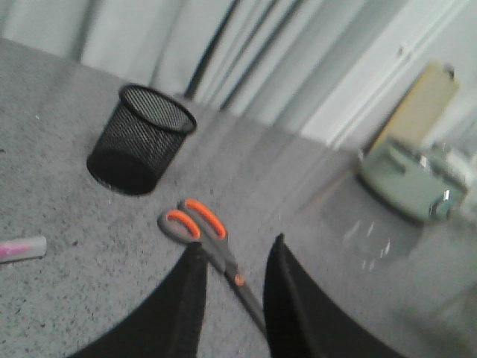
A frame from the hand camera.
Assuming the bin at [137, 142] stays put, should the scissors at [192, 223] be carried down or up in the picture to reach it?
Answer:
Up.
Please indicate whether the robot's gripper is to the left or right of the bin at [137, 142] in the image.
Answer:
Right.
Please indicate whether the robot's gripper is to the left or right of the scissors at [192, 223] in the image.
Answer:
Right.
